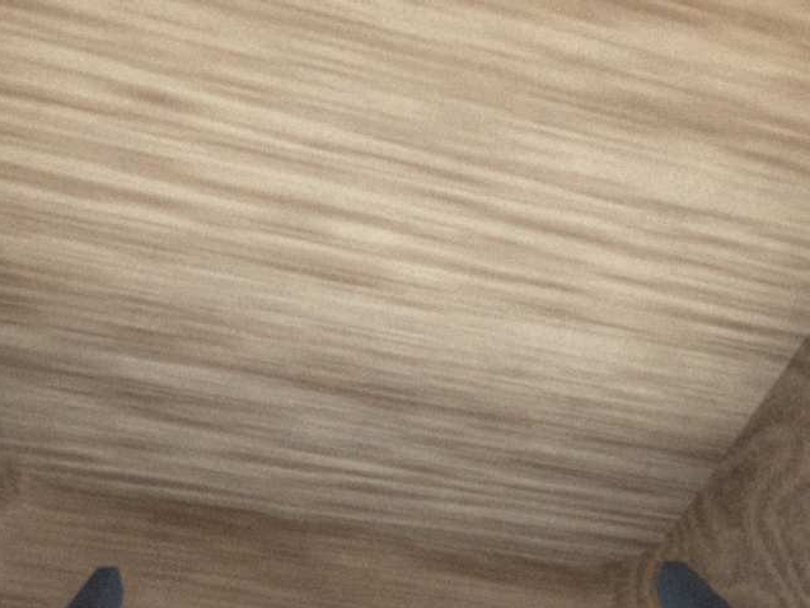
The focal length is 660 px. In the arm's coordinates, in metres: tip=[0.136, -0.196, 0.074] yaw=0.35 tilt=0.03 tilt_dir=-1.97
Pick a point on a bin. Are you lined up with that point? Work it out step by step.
Bin: at (355, 327)
Spot straight below the gripper: (377, 341)
Offset right in the picture ~ -0.007 m
Offset up in the picture ~ 0.005 m
Picture right, in the arm's axes = (cos(yaw), sin(yaw)) = (cos(0.35), sin(0.35)) = (0.939, 0.343)
Picture up, in the arm's axes = (-sin(yaw), cos(yaw)) = (-0.343, 0.939)
Move = offset right * picture right + offset up * picture up = -0.007 * (0.939, 0.343) + 0.005 * (-0.343, 0.939) = (-0.008, 0.002) m
Target = tip + move = (0.136, -0.196) + (-0.008, 0.002) = (0.128, -0.194) m
Length of the move = sqrt((-0.008)**2 + 0.002**2) = 0.008 m
Lined up (within 0.02 m)? 0.008 < 0.02, so yes
